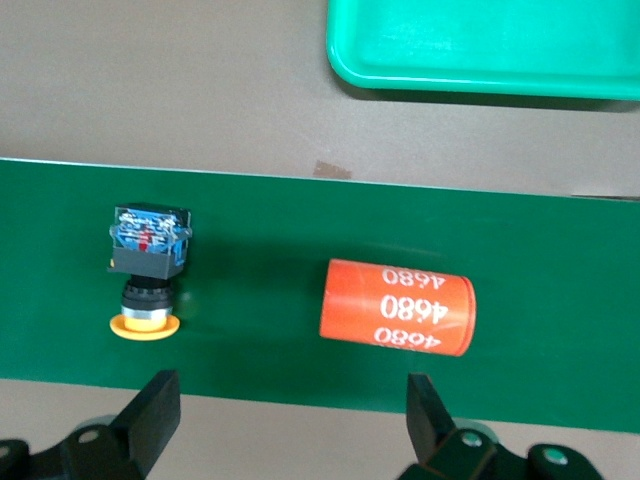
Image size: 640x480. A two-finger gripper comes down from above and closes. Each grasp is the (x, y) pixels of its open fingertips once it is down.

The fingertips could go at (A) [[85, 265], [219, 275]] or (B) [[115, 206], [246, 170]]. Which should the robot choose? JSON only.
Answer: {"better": "A", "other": "slips"}

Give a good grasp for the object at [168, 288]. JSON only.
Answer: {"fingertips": [[105, 258], [198, 275]]}

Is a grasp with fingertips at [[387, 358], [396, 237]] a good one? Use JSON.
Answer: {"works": true}

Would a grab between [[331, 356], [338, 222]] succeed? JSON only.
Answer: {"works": true}

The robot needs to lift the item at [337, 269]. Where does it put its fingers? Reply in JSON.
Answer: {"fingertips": [[383, 349], [401, 245]]}

